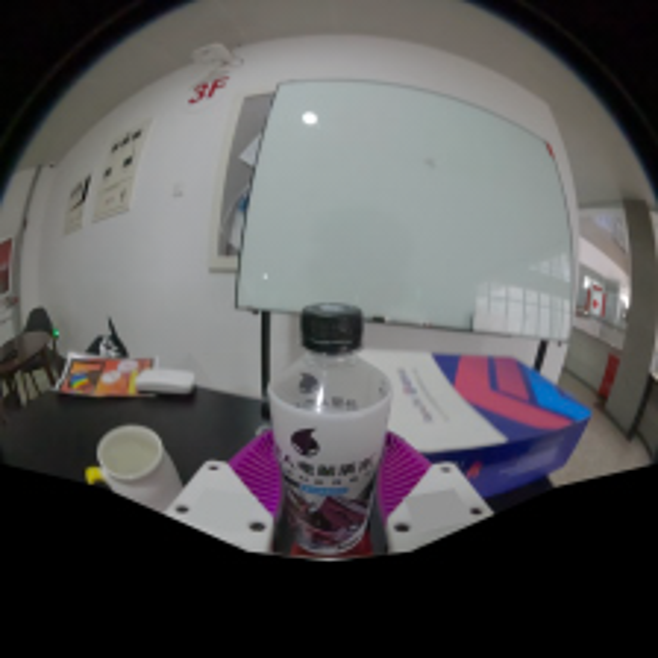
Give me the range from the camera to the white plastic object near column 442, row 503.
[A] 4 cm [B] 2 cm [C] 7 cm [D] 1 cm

[C]

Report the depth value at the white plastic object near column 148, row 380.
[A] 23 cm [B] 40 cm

[B]

